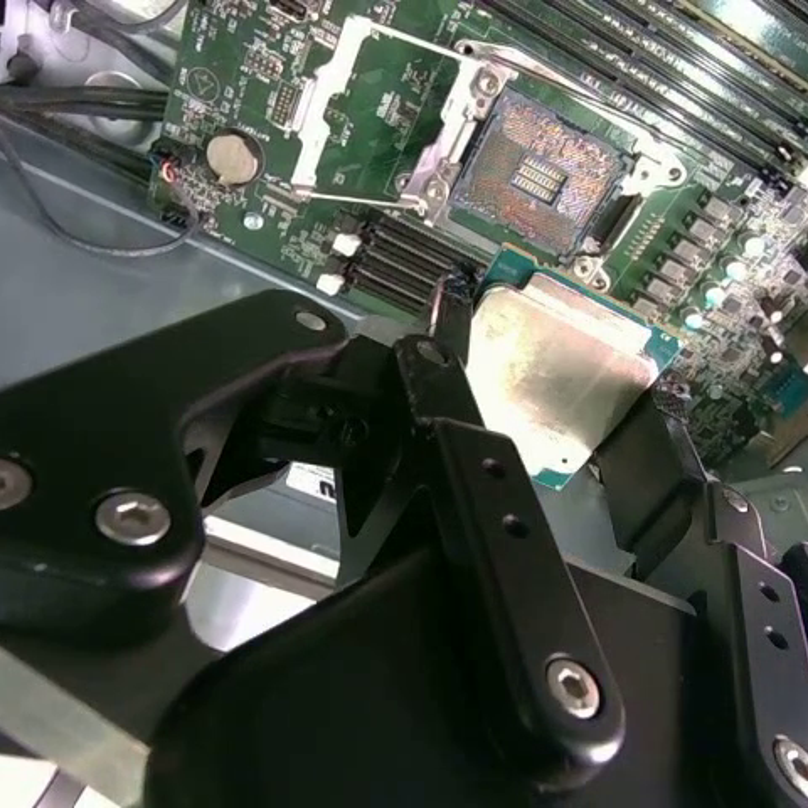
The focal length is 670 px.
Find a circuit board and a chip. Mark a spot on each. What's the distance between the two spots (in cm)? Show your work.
Circuit board: pixel (667, 150), depth ≈ 26.2 cm
Chip: pixel (541, 177), depth ≈ 26.8 cm
Gap across the image ≈ 5.0 cm
Depth gap = 26.8 - 26.2 = 0.6 cm
Distance = √(gap across the image² + depth gap²) = √(5.0² + 0.6²) = 5.0 cm
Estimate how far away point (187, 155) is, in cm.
27.0
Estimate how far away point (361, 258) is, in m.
0.287
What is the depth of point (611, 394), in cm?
15.2
